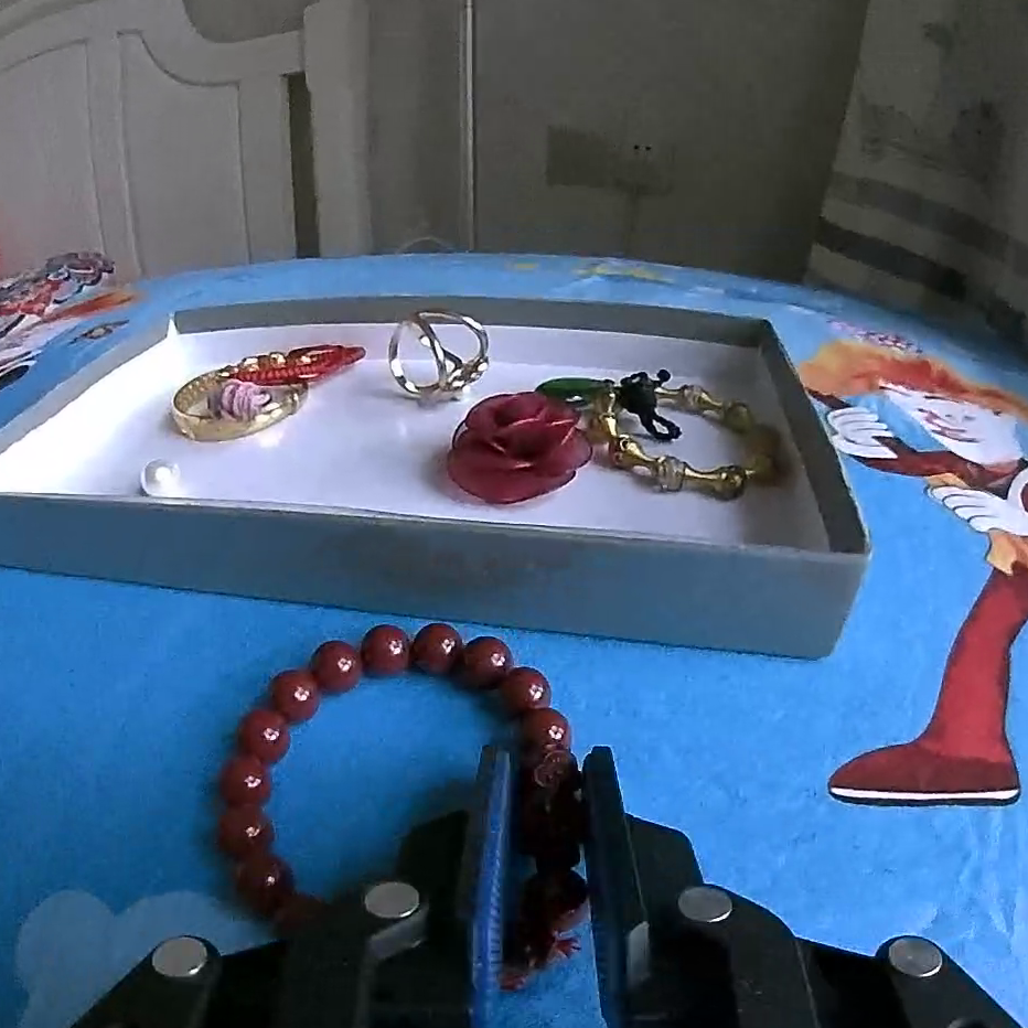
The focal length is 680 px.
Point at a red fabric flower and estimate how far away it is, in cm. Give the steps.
Position in the image: (520, 445)
Edge pixels: (448, 468), (576, 426)
Apparent span = √((576 − 448)² + (468 − 426)²) = 135 px
Real span ≈ 4.1 cm
Distance from the camera = focal length × real span ÷ apparent span = 680 × 4.1 ÷ 135 = 20.7 cm
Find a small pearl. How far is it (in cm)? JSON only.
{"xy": [158, 474], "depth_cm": 20.4}
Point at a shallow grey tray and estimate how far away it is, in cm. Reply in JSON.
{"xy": [556, 579], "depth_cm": 15.3}
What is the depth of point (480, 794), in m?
0.10
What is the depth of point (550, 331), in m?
0.28
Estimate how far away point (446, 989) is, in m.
0.07
